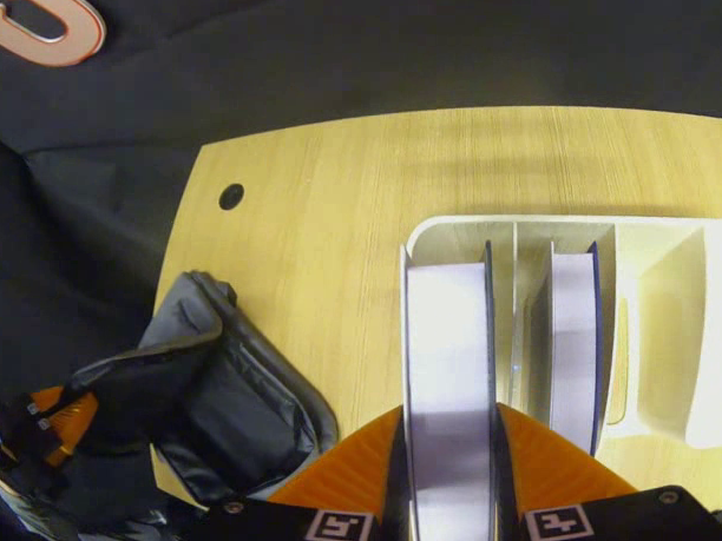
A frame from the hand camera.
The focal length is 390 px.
Estimate the camera's range to the spot at [471, 93]. No need to be exact. -> approximately 0.48m
How far does the spot at [161, 401] lie from the point of view of this shot? No need to be exact. -> approximately 0.46m
Estimate depth: the spot at [670, 413]. No need to be exact. -> approximately 0.24m
How far from the spot at [151, 198] is the spot at [289, 390]? No need to be exact. -> approximately 0.63m
If I drew a straight line from the spot at [412, 394] to the spot at [670, 413], how long would it be? No need to be exact. -> approximately 0.30m
